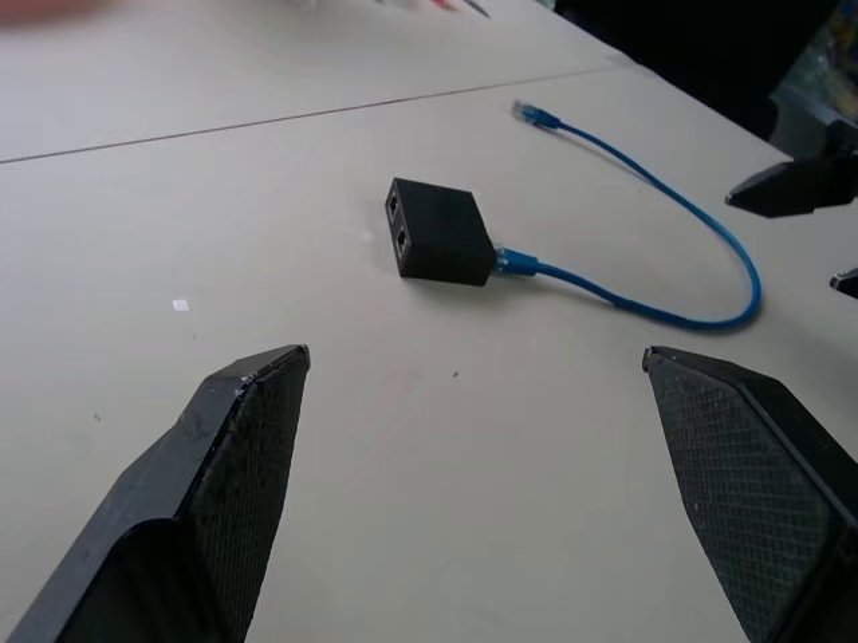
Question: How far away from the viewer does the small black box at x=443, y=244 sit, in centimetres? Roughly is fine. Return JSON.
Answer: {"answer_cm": 25}

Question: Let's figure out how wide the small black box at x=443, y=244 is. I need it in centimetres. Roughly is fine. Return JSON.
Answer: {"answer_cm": 5}

